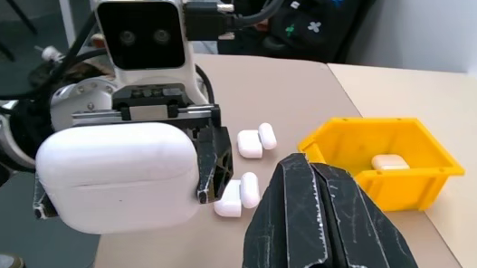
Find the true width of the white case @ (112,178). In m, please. 0.047 metres
